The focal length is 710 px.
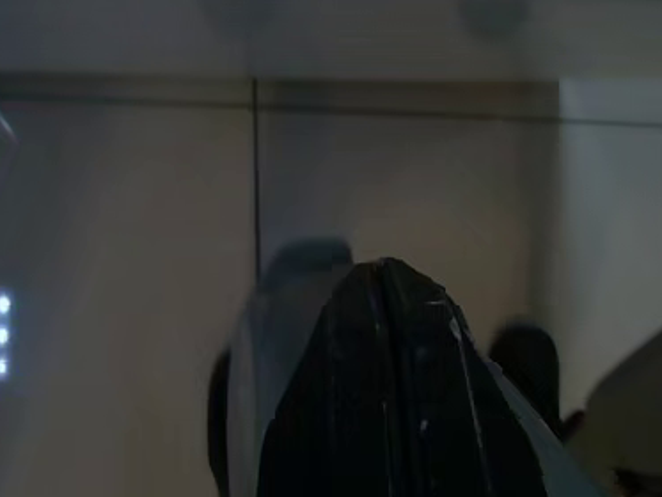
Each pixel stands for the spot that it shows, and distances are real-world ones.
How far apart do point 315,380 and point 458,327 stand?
0.018 meters

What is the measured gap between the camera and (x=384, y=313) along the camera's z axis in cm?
8.8

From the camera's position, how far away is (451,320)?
0.281 ft

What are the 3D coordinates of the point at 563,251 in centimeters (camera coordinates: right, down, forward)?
(23.2, 0.2, 70.9)

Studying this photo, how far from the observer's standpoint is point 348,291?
92mm

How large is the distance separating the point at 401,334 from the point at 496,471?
19 mm

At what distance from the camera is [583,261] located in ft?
2.331

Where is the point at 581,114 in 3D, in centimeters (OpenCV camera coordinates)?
(26.4, -14.2, 74.2)

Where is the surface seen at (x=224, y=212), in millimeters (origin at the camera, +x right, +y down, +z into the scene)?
(-96, -33, 645)

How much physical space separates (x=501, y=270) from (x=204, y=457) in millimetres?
325

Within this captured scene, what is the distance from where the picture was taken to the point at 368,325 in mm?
85

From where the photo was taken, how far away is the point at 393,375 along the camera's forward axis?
0.260 feet

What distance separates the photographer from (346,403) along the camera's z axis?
0.077m

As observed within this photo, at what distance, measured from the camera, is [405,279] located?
0.092 metres

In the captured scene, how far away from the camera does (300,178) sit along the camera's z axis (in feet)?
2.172
